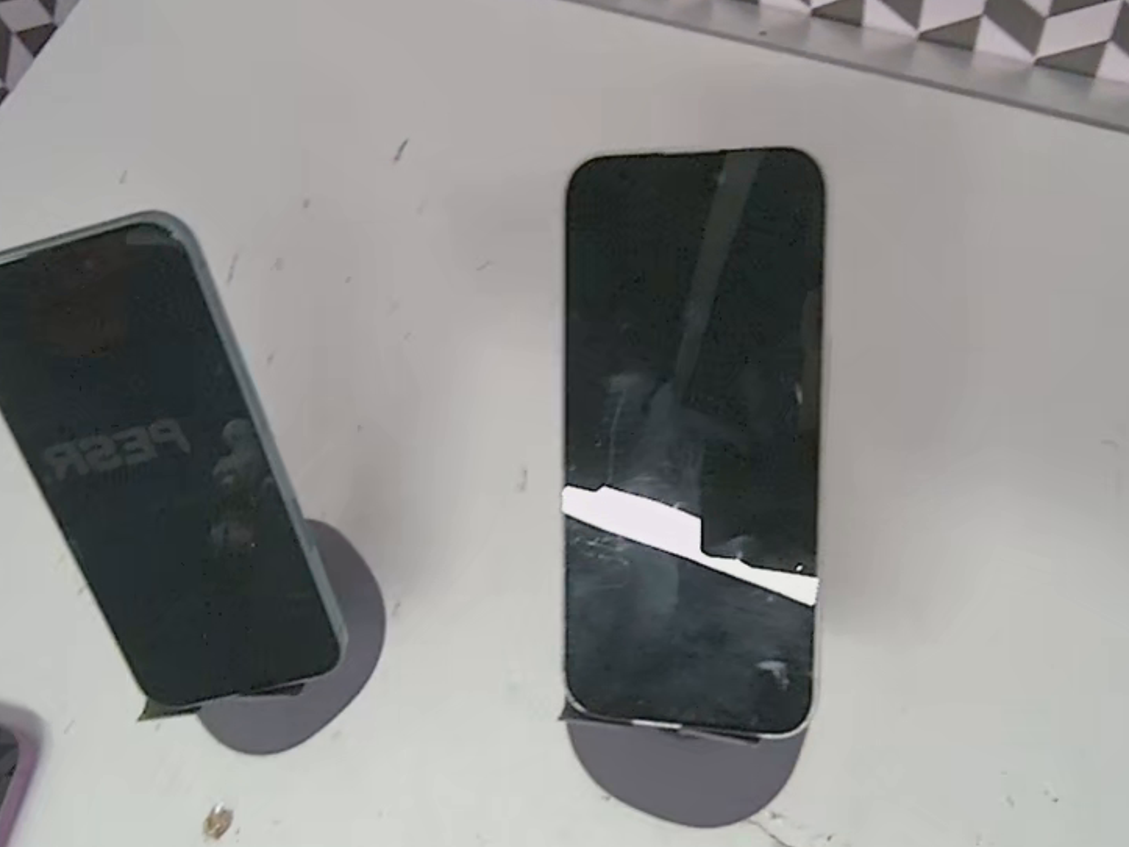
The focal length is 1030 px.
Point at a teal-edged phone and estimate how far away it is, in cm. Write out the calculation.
Location: (149, 471)
Endpoints: (59, 240), (238, 694)
Span in the image = √((238 - 59)² + (694 - 240)²) = 488 px
True span ≈ 14.3 cm
Distance from the camera = focal length × true span / span in the image = 1030 × 14.3 / 488 = 30.2 cm
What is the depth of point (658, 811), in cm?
34.6
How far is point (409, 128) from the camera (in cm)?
49.6
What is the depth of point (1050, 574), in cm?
35.2
